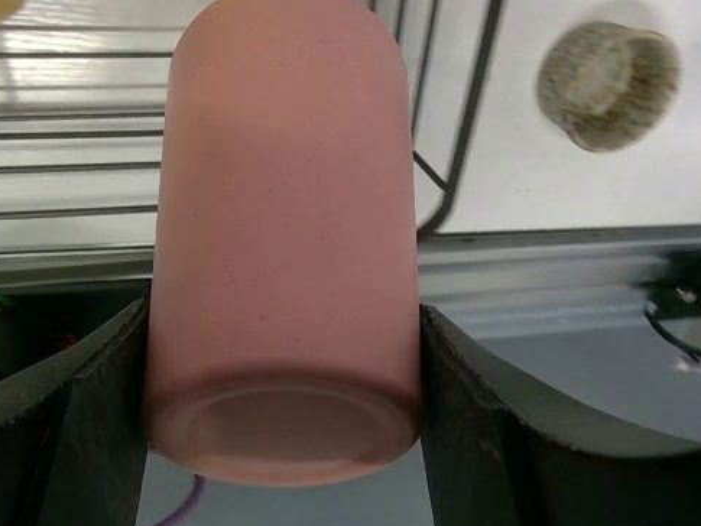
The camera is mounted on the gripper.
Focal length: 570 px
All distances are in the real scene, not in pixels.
The segment joining the point at x=304, y=171 and the point at x=544, y=246 has a length of 14.2 in.
The estimated distance from the point at x=217, y=237 to the point at x=623, y=406 is 23.4 in.
Going straight from the point at x=392, y=91 to the point at x=32, y=450 covers 4.3 in.
Of the point at x=32, y=450 and the point at x=544, y=246, the one farther from the camera is the point at x=544, y=246.
The photo places the point at x=601, y=301 at a depth of 19.4 in.
The z-distance from the camera to the point at x=623, y=406 is 23.5 in.
